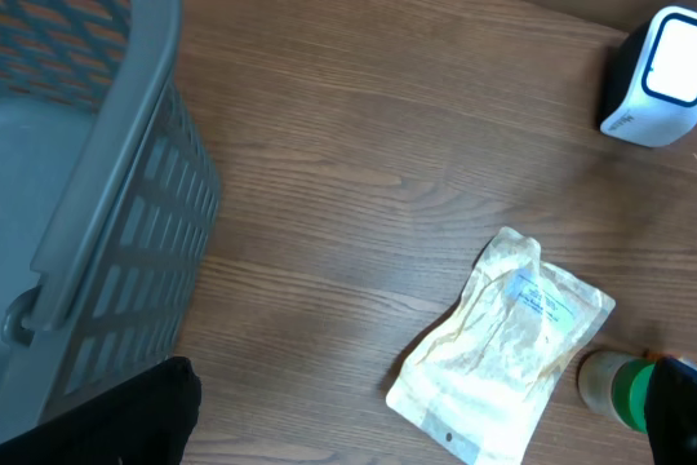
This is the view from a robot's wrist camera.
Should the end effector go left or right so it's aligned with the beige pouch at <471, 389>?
Right
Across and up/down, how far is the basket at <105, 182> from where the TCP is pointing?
11.2 cm left; 2.1 cm up
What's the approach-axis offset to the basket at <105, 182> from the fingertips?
Around 7.8 cm
